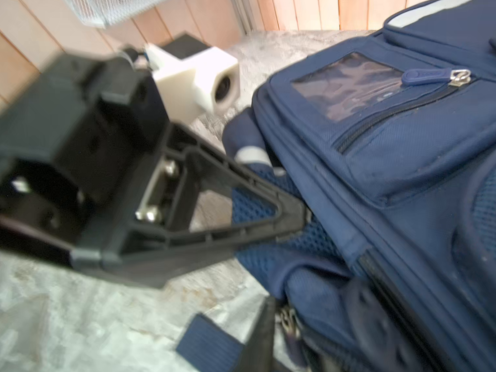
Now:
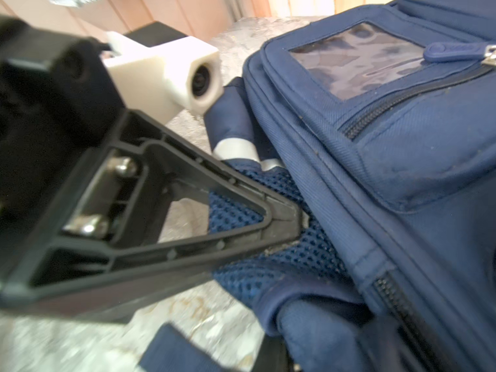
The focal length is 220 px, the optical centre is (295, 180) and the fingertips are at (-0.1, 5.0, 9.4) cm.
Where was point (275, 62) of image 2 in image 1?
[280, 92]
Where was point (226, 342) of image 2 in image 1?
[231, 326]
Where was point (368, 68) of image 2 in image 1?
[357, 92]
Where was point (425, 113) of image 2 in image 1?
[398, 129]
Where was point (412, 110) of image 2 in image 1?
[387, 127]
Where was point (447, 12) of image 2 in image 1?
[423, 41]
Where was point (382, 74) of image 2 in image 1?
[368, 97]
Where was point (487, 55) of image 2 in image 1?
[452, 78]
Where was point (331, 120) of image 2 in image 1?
[325, 139]
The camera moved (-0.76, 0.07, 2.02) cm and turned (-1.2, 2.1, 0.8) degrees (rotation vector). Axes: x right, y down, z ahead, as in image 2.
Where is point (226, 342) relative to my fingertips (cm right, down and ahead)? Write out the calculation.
Same point in image 1: (231, 326)
Lens distortion: small
With the camera's turn undone = (231, 326) rotated by (1.2, -2.1, -0.8) degrees = (225, 322)
Disparity in y = 322 - 342 = -20 px
Pixels from centre = 322 - 180 = 142 px
Depth = (focal length * move down - pixels from centre * move ahead) / disparity = (220 * 0.07 - 142 * 2.02) / (-20) = (15.4 - 286.84) / (-20) = -271.44 / (-20) = 13.6 cm
Right of the camera: about -4.3 cm
Down from the camera: about 9.4 cm
From the fingertips = (right, down, depth) - fingertips = (-4.3, 9.4, 13.6) - (-0.1, 5.0, 9.4) = (-4.2, 4.4, 4.2) cm
If I closed now, would that point be between the fingertips? no
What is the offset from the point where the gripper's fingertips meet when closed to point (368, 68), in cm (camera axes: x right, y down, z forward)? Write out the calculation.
Same point in image 1: (357, 92)
Lens distortion: small
With the camera's turn undone = (357, 92) rotated by (1.2, -2.1, -0.8) degrees = (348, 87)
Disparity in x = 348 - 368 = -20 px
Pixels from centre = 348 - 295 = 53 px
Depth = (focal length * move right - pixels from centre * move ahead) / disparity = (220 * (-0.76) - 53 * 2.02) / (-20) = (-167.2 - 107.06) / (-20) = -274.26 / (-20) = 13.7 cm
Right of the camera: about 4.6 cm
Down from the camera: about -6.6 cm
From the fingertips = (right, down, depth) - fingertips = (4.6, -6.6, 13.7) - (-0.1, 5.0, 9.4) = (4.7, -11.6, 4.3) cm
If I closed now, would that point be between the fingertips? no
